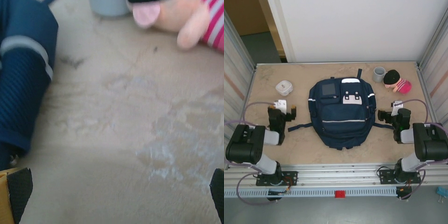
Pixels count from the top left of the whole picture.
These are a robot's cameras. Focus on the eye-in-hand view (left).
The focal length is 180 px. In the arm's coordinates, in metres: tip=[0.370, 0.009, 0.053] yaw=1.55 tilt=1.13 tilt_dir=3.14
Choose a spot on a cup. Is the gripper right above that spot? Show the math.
Cup: pixel (108, 7)
Where the gripper would land: (123, 196)
Error right in the image ≈ -0.017 m
Error up in the image ≈ 0.234 m
Image right, in the arm's axes = (cos(yaw), sin(yaw)) = (cos(1.55), sin(1.55)) = (0.021, 1.000)
Image up, in the arm's axes = (-sin(yaw), cos(yaw)) = (-1.000, 0.021)
Move = error right · image right + error up · image up = -0.017 · (0.021, 1.000) + 0.234 · (-1.000, 0.021) = (-0.234, -0.012) m
New position = tip + move = (0.370, 0.009) + (-0.234, -0.012) = (0.136, -0.003) m
Distance to move = √((-0.234)² + (-0.012)²) = 0.234 m
Lined up (within 0.02 m)? 0.234 ≥ 0.02, so no
